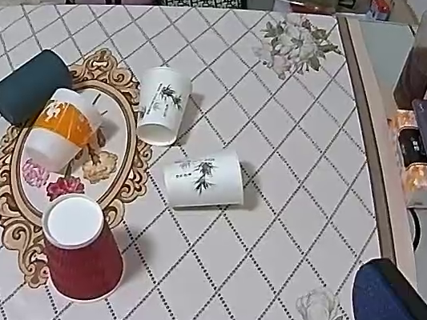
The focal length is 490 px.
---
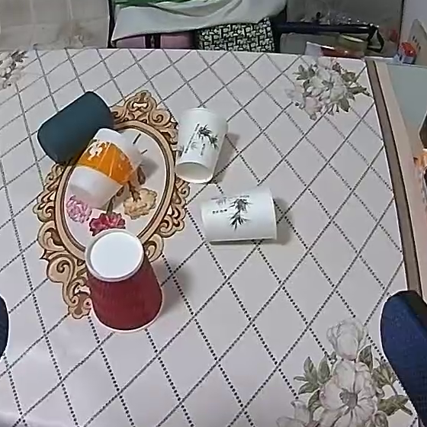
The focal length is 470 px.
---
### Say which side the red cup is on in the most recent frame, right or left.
Left

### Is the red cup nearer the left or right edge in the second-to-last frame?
Left

